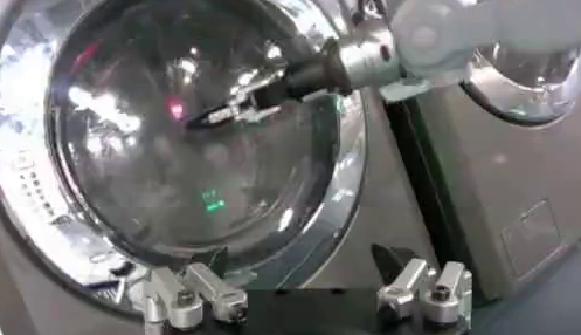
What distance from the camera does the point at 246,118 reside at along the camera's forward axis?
1.509 feet

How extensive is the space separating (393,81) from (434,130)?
388 mm

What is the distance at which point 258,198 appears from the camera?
603 mm

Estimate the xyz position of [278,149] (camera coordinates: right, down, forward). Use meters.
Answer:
(-0.019, -0.029, 0.618)

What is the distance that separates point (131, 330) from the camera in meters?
0.50

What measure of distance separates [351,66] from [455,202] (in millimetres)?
477

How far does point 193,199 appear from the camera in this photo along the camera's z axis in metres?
0.57

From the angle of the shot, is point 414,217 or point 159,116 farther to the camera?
point 414,217

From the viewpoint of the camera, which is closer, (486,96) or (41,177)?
(41,177)

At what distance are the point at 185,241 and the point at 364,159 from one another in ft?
1.03

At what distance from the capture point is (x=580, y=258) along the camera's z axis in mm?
834

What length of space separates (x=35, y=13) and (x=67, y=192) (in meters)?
0.22

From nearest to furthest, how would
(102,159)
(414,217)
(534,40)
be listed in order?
1. (534,40)
2. (102,159)
3. (414,217)

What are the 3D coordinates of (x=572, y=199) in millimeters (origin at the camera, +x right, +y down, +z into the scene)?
(662, 76, 907)

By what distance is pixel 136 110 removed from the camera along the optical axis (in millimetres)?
540

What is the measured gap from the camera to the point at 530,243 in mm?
816

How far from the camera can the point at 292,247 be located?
57.5cm

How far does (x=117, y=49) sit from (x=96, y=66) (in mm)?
36

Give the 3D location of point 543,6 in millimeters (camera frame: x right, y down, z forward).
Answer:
(236, -151, 360)

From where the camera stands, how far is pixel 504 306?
0.76 m

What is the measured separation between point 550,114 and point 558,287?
1.284 feet

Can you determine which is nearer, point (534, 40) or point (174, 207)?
point (534, 40)

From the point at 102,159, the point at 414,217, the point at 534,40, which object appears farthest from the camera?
the point at 414,217
